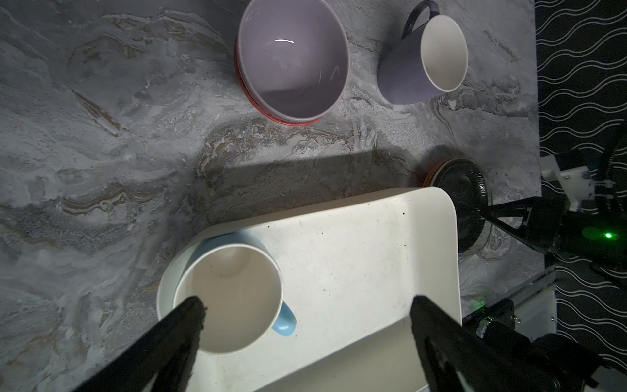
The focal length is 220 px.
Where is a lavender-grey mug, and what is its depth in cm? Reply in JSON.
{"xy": [423, 68], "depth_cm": 26.7}
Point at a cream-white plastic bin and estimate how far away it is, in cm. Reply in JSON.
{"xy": [366, 251], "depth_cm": 34.5}
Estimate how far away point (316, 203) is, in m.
0.315
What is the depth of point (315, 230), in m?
0.312
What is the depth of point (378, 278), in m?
0.356
